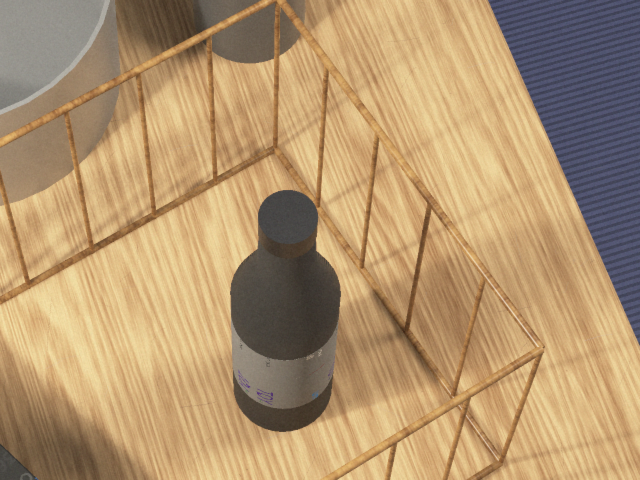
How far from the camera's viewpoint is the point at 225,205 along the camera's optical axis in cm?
118.8

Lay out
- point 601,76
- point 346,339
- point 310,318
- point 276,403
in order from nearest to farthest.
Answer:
point 310,318
point 276,403
point 346,339
point 601,76

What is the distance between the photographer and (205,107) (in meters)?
1.218

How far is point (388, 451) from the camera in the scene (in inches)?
44.08

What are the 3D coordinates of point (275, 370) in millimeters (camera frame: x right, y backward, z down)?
(-25, -1034, 72)

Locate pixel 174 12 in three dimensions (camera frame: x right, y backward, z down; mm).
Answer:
(-97, -1249, -152)

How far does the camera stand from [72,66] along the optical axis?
109.5 centimetres

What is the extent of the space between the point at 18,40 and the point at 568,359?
41.5cm

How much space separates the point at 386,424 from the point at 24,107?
0.286m

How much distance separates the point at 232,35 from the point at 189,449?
272 mm

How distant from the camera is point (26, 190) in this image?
1177mm

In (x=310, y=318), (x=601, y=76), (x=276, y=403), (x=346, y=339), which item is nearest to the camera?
(x=310, y=318)

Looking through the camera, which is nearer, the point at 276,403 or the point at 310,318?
the point at 310,318

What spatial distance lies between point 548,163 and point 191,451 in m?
0.299

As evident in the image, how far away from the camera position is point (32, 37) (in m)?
1.232

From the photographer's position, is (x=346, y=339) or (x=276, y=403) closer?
(x=276, y=403)

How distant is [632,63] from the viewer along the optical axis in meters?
2.287

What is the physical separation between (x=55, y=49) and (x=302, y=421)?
1.008 ft

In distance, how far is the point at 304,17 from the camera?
124.2 cm

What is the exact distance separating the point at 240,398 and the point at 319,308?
0.142 meters

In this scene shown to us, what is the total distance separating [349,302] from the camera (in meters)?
1.161

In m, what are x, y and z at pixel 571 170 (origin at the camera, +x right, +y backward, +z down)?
(0.299, -2.221, -0.083)
